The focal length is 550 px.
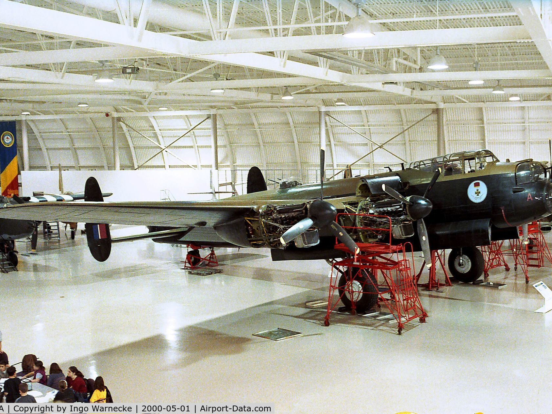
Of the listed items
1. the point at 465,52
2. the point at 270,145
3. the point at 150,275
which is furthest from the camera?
the point at 270,145

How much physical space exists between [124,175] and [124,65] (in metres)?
11.5

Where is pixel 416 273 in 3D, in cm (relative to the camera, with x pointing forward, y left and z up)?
(1969, -507, -240)

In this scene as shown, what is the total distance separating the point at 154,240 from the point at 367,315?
872 centimetres

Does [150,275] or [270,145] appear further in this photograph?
[270,145]

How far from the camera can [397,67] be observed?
2454 centimetres

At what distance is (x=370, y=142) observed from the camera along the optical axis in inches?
1427

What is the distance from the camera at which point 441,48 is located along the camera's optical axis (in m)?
25.1

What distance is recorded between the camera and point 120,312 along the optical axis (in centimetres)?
1510

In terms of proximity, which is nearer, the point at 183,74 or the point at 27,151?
the point at 183,74

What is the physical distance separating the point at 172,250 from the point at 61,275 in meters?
6.95

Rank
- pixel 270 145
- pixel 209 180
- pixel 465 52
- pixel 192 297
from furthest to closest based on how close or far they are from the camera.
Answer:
pixel 270 145 > pixel 209 180 > pixel 465 52 > pixel 192 297

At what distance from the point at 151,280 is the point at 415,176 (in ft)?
32.2

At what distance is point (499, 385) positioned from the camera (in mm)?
9427

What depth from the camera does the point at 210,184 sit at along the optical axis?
105ft

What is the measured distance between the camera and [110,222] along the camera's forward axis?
1185 cm

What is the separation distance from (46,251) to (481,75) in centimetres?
2112

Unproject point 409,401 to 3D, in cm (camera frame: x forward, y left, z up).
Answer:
(893, -218, -319)

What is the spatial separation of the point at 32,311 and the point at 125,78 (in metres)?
13.1

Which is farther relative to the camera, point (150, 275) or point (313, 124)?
point (313, 124)

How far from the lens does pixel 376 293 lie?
13586 mm

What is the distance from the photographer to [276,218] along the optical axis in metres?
12.3

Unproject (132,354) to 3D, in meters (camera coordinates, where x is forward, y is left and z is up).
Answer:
(11.61, 3.04, -3.11)
